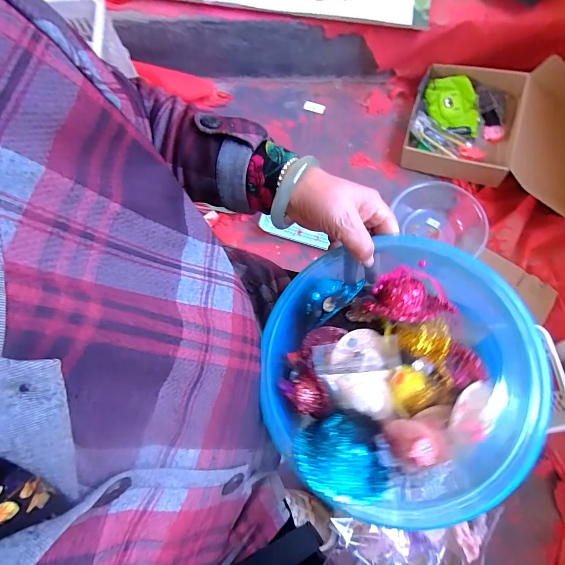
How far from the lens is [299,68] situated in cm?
98.3

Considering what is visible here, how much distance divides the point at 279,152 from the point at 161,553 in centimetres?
29.7

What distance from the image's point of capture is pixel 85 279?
0.173m

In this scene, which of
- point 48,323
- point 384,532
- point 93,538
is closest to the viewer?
point 48,323

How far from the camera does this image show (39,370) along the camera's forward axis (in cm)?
12.9

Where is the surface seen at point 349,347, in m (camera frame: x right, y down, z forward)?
(0.062, 0.058, 0.296)

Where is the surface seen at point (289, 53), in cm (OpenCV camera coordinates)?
(2.3, -67.0, 93.7)

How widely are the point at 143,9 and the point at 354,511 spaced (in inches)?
48.94

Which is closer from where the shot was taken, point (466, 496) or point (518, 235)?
point (466, 496)

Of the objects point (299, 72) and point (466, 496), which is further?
point (299, 72)

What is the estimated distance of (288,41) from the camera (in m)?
0.900

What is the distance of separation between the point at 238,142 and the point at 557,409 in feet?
2.359

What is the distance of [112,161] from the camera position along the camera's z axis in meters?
0.189

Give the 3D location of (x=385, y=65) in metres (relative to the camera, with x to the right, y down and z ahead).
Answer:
(0.304, -0.635, 0.920)

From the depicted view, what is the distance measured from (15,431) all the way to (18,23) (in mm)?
174

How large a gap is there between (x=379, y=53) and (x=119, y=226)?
39.68 inches

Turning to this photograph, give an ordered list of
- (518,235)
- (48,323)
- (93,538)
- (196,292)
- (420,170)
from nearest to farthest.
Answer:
(48,323), (93,538), (196,292), (518,235), (420,170)

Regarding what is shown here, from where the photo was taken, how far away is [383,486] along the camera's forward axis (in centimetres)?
24.3

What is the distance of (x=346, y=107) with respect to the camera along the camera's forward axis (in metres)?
0.987

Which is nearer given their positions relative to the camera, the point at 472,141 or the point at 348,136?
the point at 472,141

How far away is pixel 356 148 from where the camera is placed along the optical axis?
3.199ft

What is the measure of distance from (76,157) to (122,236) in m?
0.044

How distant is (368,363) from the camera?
0.278m
